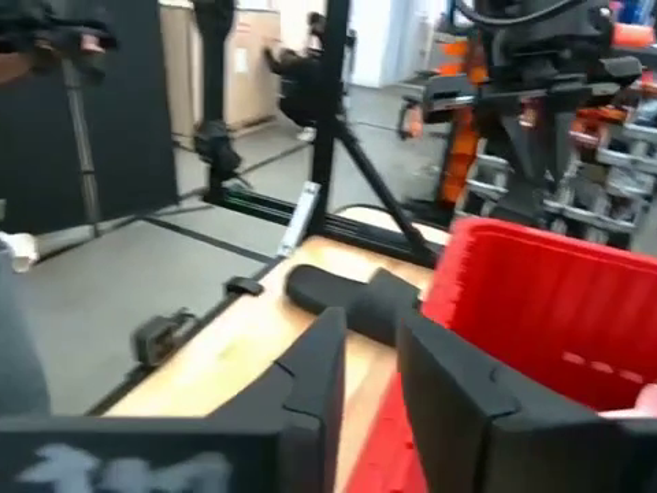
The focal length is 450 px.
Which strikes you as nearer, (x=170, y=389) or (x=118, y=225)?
(x=170, y=389)

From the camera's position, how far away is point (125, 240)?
2322mm

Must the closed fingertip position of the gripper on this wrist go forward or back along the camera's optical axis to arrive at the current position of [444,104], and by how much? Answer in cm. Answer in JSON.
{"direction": "forward", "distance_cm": 28.0}

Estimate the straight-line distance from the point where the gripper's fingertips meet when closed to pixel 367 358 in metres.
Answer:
0.498

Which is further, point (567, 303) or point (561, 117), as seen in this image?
point (567, 303)

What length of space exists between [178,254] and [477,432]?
7.665 ft

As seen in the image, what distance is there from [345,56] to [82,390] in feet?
4.431

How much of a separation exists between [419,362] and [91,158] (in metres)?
2.492

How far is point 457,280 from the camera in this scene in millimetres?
396

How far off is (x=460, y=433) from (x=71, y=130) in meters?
2.464

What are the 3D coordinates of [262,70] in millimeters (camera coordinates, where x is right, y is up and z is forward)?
(-616, 1626, 4073)

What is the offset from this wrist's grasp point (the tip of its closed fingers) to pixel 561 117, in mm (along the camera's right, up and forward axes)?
(193, 131, 273)

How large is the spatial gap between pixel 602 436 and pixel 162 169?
2.769 metres

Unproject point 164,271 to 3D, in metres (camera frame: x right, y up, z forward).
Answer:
(-0.785, -0.122, 2.106)

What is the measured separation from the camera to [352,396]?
20.65 inches

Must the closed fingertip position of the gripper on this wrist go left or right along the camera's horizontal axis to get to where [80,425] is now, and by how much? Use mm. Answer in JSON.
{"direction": "left", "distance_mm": 30}

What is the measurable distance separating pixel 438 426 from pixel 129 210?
266.5 cm

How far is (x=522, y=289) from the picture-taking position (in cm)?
50.8

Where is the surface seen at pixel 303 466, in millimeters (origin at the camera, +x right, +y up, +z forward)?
(-3, -23, 46)

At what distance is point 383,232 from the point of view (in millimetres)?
855

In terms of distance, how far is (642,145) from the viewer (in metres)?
1.880

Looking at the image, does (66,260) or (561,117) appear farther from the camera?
(66,260)

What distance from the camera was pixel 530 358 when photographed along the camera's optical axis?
541 millimetres

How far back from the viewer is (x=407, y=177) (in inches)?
137.46

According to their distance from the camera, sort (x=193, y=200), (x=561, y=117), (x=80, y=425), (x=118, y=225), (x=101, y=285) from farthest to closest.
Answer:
(x=193, y=200) > (x=118, y=225) > (x=101, y=285) > (x=561, y=117) > (x=80, y=425)

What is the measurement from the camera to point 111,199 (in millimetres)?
2368

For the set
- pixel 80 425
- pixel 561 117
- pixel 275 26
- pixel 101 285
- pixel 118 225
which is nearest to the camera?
pixel 80 425
